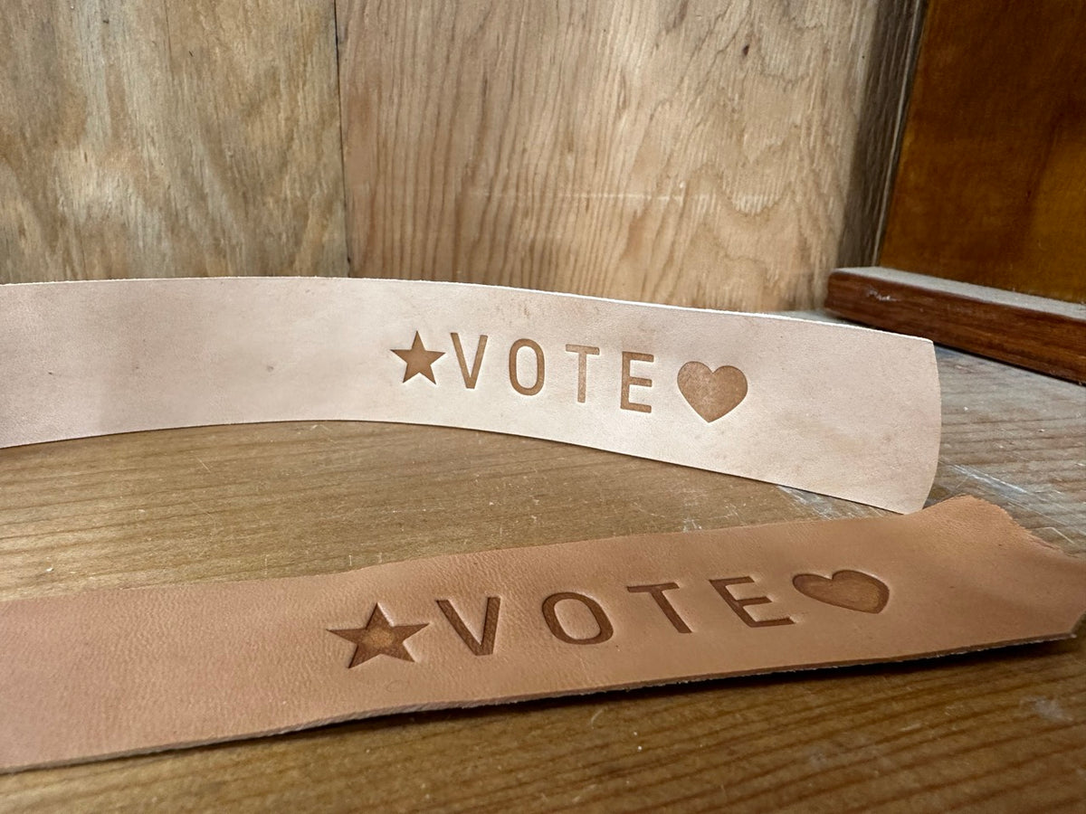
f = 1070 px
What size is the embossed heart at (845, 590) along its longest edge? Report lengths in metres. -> 0.013 m
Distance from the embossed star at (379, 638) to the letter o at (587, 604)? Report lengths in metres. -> 0.027 m
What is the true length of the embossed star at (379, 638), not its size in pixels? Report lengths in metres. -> 0.012 m
